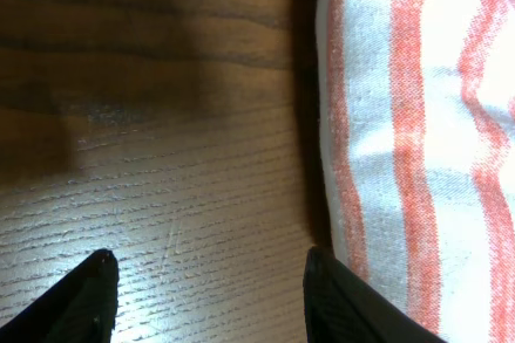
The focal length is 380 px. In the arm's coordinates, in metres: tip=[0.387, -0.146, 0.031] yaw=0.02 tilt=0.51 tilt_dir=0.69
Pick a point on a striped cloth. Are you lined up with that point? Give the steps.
Striped cloth: pixel (446, 13)
Where the gripper would land: (153, 213)
Offset right in the picture ~ 0.093 m
Offset up in the picture ~ 0.070 m
Picture right, in the arm's axes = (cos(yaw), sin(yaw)) = (cos(0.02), sin(0.02)) = (1.000, 0.020)
Picture up, in the arm's axes = (-sin(yaw), cos(yaw)) = (-0.020, 1.000)
Move = offset right * picture right + offset up * picture up = 0.093 * (1.000, 0.020) + 0.070 * (-0.020, 1.000) = (0.092, 0.072) m
Goal = tip + move = (0.387, -0.146) + (0.092, 0.072) = (0.479, -0.074) m
Distance to move = sqrt(0.092**2 + 0.072**2) = 0.117 m
Lined up (within 0.02 m)? 0.117 >= 0.02, so no
